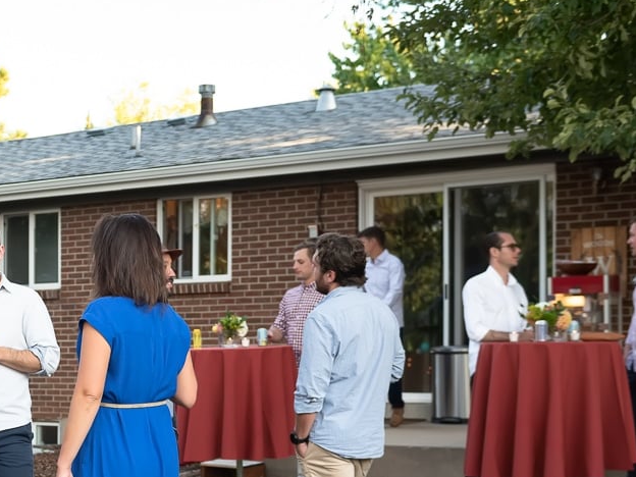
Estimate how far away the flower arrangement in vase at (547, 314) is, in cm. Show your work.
Edge pixels: (526, 317), (571, 317)
True span ≈ 31.7 cm
Apparent span = 571 - 526 = 45 px
Focal length ≈ 1130 px
Distance from the camera = focal length · true span / apparent span = 1130 · 31.7 / 45 = 796.0 cm
